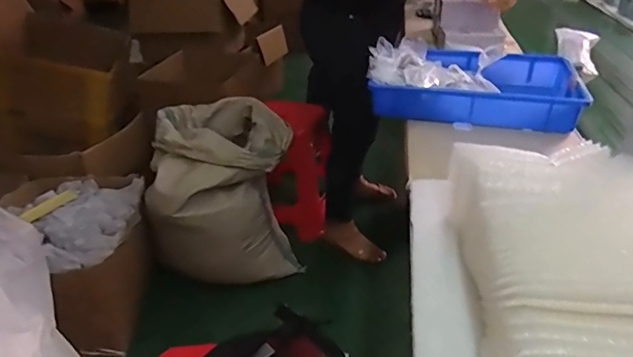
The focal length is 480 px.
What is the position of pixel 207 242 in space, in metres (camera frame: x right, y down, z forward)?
(-0.345, 0.201, 1.504)

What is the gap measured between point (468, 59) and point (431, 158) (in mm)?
301

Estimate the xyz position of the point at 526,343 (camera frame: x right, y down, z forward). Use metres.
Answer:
(0.181, 0.142, 0.413)

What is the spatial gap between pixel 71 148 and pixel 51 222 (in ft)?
1.101

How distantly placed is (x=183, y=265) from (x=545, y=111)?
44.36 inches

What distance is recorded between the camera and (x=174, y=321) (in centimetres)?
144.7

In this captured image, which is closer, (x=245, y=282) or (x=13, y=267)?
(x=13, y=267)

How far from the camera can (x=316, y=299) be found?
5.309ft

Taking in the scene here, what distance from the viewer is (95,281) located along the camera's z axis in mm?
1292

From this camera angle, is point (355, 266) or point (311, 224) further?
point (311, 224)

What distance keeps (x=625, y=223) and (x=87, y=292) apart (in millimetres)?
1253

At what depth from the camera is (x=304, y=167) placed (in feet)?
6.189

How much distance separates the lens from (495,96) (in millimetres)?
967

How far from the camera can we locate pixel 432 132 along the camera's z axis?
1.020 m

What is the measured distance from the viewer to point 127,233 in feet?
4.476

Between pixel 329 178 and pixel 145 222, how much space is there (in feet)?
2.450

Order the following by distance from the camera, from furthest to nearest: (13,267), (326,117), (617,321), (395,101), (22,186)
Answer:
(326,117) > (22,186) > (395,101) > (617,321) > (13,267)

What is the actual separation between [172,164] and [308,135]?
0.556 m

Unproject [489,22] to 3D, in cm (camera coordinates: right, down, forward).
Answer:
(48.5, -43.6, 134.2)

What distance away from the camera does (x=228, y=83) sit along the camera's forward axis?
1.901m

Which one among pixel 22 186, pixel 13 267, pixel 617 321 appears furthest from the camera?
pixel 22 186

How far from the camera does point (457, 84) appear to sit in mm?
1050
